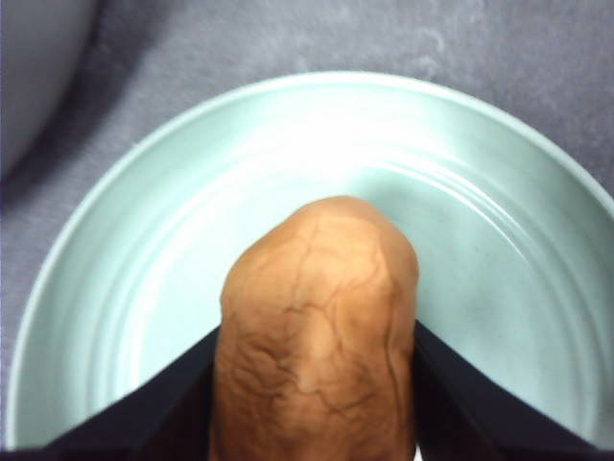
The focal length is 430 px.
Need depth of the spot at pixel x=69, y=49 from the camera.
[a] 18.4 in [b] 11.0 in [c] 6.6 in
c
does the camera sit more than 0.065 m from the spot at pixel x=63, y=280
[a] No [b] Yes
b
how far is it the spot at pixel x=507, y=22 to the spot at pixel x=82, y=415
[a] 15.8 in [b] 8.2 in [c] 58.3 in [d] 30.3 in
b
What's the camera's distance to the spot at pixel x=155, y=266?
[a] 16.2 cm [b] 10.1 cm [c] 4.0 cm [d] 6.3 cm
a
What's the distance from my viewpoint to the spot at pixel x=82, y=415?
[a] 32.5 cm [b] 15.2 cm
b
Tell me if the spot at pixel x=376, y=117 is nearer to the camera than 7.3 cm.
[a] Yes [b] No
b
